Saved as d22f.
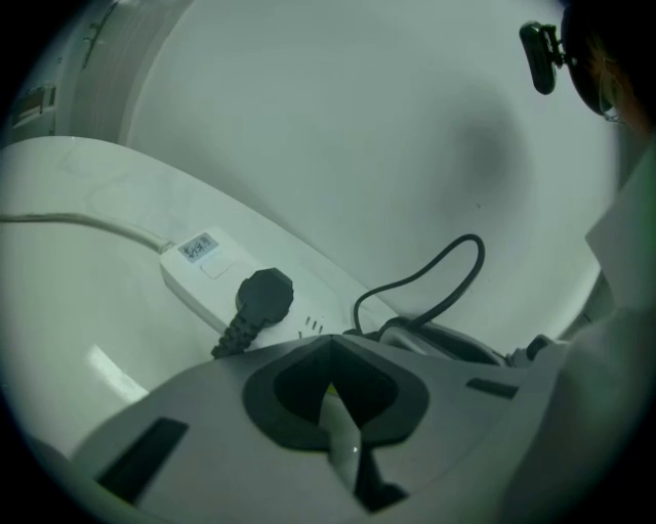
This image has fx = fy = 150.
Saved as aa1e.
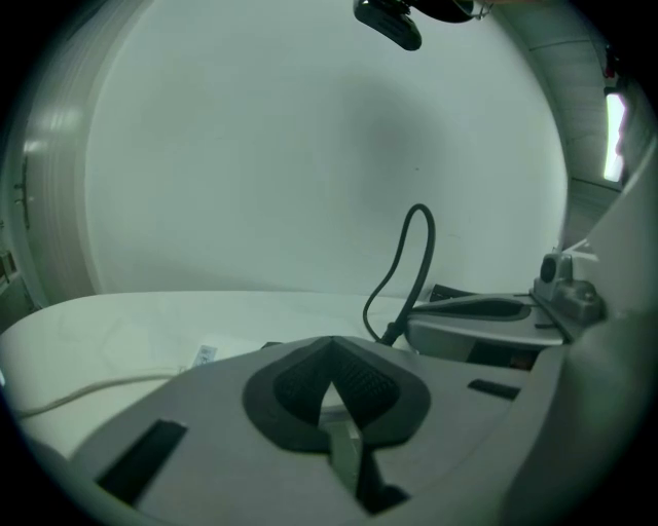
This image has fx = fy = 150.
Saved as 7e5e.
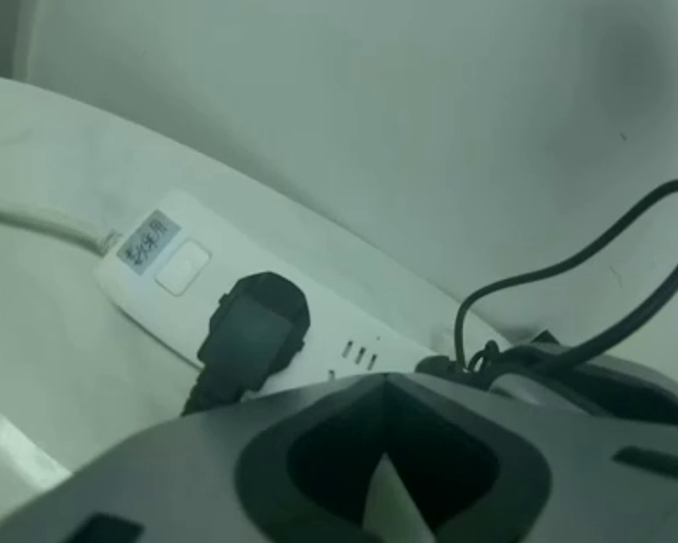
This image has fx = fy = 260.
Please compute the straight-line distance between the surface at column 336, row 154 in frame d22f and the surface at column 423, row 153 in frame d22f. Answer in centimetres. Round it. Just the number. 11
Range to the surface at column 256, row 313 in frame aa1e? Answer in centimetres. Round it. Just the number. 22
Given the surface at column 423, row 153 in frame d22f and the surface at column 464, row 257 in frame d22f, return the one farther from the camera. surface at column 464, row 257 in frame d22f
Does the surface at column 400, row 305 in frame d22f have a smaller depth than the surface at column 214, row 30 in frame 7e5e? no
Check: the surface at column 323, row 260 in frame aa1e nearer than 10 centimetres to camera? no
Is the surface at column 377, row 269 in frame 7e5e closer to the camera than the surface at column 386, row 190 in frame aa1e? no
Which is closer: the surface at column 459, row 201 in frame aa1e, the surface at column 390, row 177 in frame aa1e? surface at column 390, row 177 in frame aa1e
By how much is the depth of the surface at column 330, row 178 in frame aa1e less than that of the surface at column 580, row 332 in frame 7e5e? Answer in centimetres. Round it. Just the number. 6
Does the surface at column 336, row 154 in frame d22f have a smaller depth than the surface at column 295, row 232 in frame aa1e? yes
